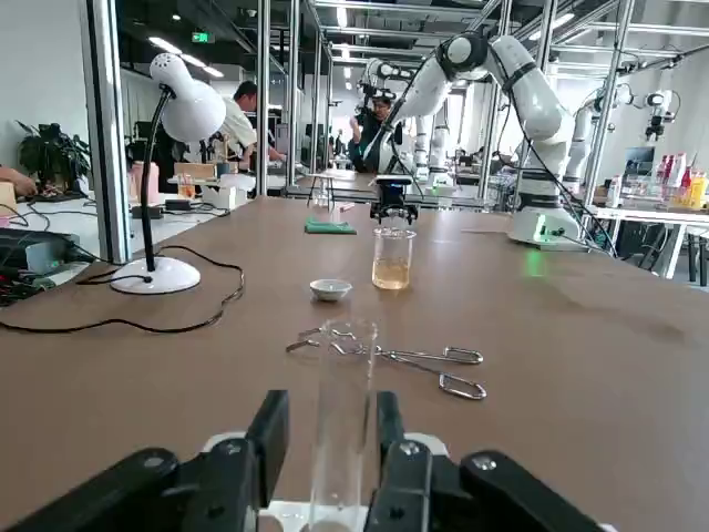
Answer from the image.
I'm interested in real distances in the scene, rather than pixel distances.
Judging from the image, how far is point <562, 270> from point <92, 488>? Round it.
103 centimetres

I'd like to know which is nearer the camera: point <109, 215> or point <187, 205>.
point <109, 215>

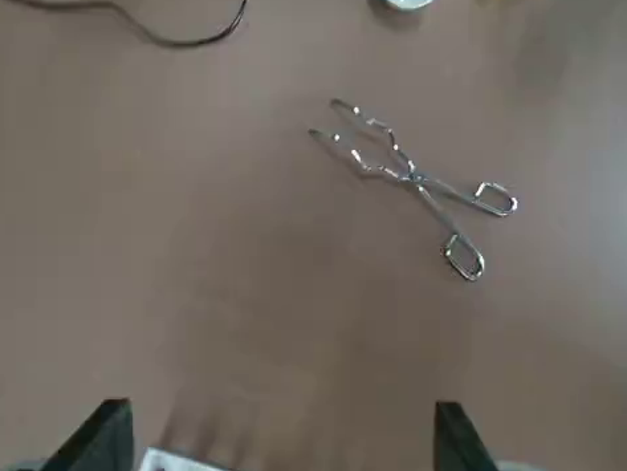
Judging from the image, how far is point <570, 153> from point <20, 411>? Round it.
61 centimetres

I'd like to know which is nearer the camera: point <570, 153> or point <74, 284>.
point <74, 284>

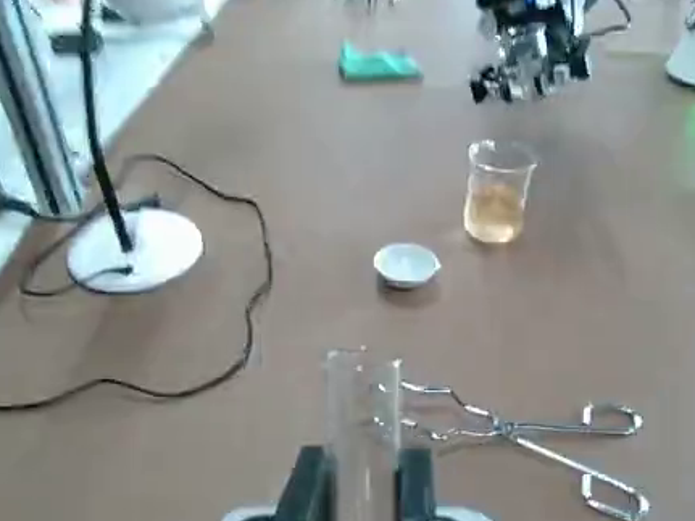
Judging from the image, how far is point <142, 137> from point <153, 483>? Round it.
60 centimetres

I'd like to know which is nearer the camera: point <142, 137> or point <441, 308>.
point <441, 308>

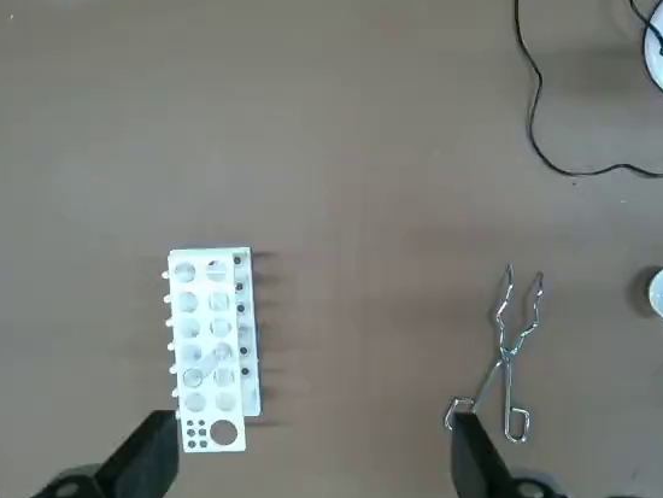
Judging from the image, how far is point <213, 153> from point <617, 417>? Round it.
62 centimetres

